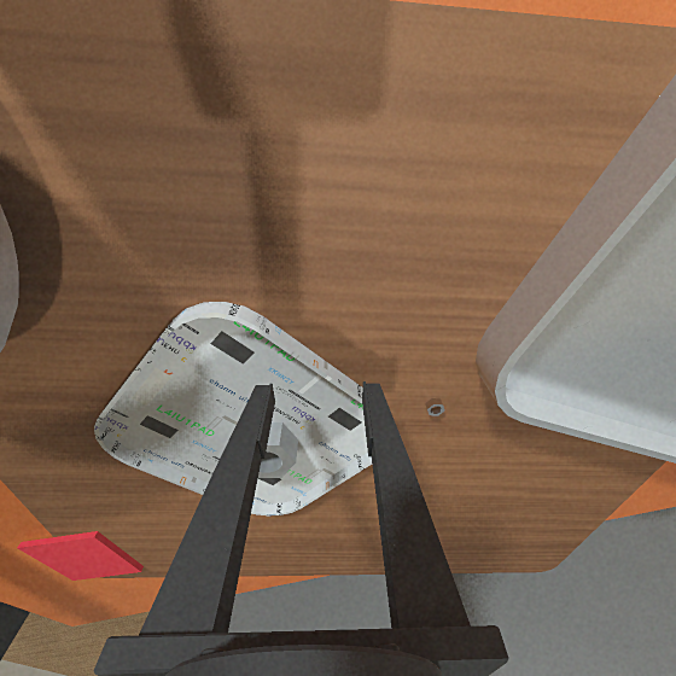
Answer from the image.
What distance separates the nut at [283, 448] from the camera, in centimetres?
Somewhere near 18 cm.

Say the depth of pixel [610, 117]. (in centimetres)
11 cm or so.

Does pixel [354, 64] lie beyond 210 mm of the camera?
Nope

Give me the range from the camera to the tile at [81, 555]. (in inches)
Around 11 in.

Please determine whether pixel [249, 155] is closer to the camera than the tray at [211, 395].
Yep

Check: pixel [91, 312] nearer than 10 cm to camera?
Nope

